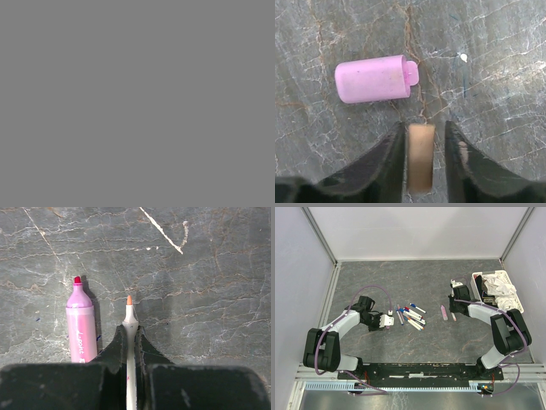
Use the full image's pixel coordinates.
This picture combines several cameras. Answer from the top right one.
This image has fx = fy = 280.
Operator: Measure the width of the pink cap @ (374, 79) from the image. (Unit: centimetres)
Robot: 2.3 cm
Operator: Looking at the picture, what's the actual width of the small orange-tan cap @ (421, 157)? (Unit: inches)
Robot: 0.4 in
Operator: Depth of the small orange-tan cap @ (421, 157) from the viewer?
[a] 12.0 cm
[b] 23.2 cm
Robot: a
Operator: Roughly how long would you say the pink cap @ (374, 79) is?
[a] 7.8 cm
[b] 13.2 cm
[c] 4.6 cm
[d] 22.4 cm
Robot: c
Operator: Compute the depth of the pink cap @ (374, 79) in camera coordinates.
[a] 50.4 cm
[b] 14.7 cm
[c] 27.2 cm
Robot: b
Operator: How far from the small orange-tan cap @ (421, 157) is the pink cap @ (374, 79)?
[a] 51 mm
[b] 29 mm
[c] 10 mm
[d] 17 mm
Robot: a
